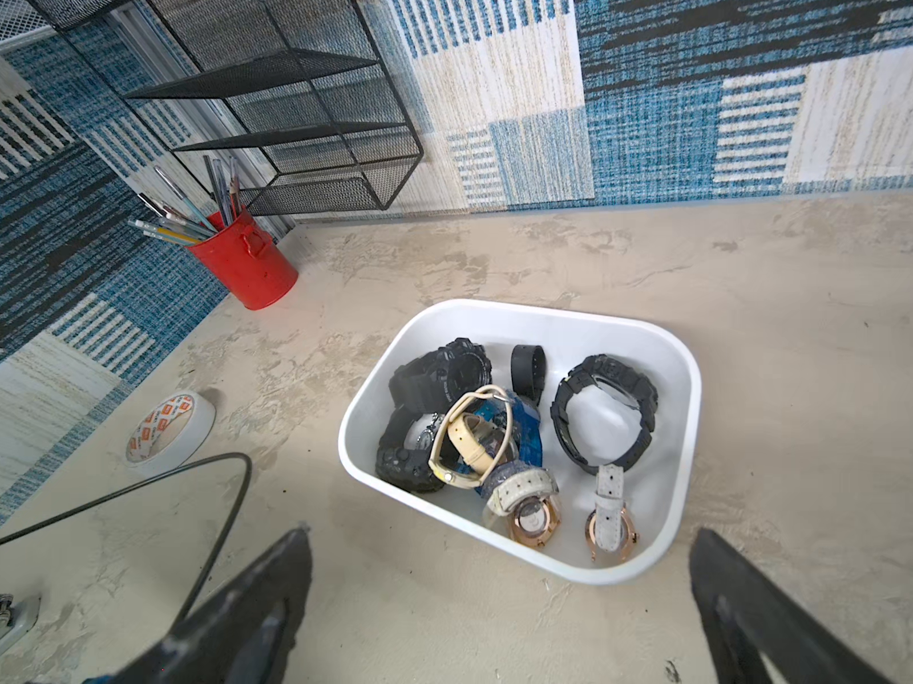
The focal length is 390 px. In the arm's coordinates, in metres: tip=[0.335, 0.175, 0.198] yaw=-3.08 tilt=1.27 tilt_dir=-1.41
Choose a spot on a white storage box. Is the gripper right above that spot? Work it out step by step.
White storage box: at (553, 322)
Where the gripper would land: (597, 670)
Error right in the image ~ 0.005 m, ignoring height (the point only appears left of the landing spot because of the viewpoint)
Error up in the image ~ 0.201 m
Image right, in the arm's axes = (cos(yaw), sin(yaw)) = (cos(-3.08), sin(-3.08)) = (-0.998, -0.062)
Image up, in the arm's axes = (-sin(yaw), cos(yaw)) = (0.062, -0.998)
Move = error right * image right + error up * image up = 0.005 * (-0.998, -0.062) + 0.201 * (0.062, -0.998) = (0.007, -0.201) m
Goal = tip + move = (0.335, 0.175) + (0.007, -0.201) = (0.342, -0.026) m
Length of the move = sqrt(0.007**2 + (-0.201)**2) = 0.201 m
Lined up (within 0.02 m)? 0.201 >= 0.02, so no
